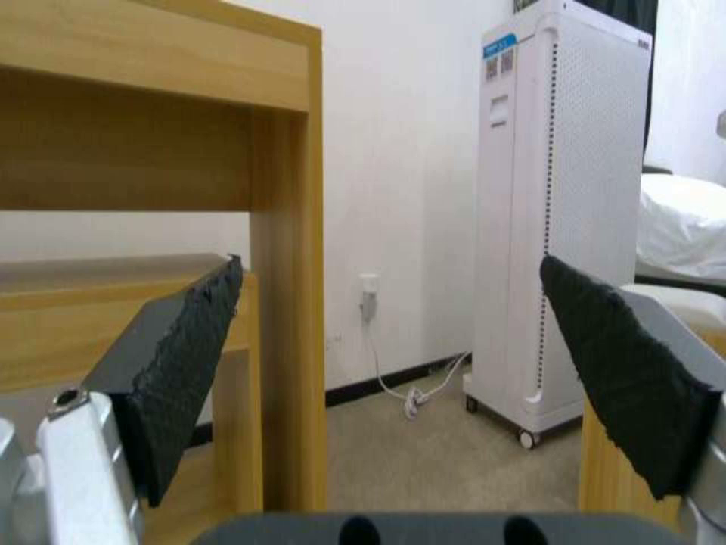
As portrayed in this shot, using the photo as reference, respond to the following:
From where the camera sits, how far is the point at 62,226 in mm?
1047

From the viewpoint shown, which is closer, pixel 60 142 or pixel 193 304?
pixel 193 304

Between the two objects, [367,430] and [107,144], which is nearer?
[107,144]

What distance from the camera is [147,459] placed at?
79 mm

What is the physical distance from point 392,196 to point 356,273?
30.6 cm

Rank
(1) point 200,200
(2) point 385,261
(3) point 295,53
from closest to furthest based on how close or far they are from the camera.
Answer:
(3) point 295,53 → (1) point 200,200 → (2) point 385,261

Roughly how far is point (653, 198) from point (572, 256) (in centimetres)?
111.1

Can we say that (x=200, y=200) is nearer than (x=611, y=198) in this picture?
Yes

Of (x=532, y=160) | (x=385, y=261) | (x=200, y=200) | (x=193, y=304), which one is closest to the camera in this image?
(x=193, y=304)

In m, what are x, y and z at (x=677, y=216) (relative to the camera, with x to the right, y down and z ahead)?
(1.578, -0.210, 1.836)

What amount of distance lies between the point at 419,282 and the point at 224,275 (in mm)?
1649

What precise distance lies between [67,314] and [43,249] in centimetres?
72.3

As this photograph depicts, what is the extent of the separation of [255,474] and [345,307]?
35.40 inches

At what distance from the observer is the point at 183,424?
9.1 cm

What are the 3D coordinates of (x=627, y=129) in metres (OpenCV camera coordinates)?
(0.928, -0.377, 1.288)

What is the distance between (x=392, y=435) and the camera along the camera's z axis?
1332 millimetres

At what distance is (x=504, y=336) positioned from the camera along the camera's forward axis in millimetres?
1300

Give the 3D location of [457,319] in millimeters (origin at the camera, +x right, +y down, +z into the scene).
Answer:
(475, 177, 1875)

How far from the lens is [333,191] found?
1.48 meters

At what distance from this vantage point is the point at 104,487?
60mm

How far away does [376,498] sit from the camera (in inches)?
40.86

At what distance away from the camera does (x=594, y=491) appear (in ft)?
3.10

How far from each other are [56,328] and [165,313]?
0.55 metres
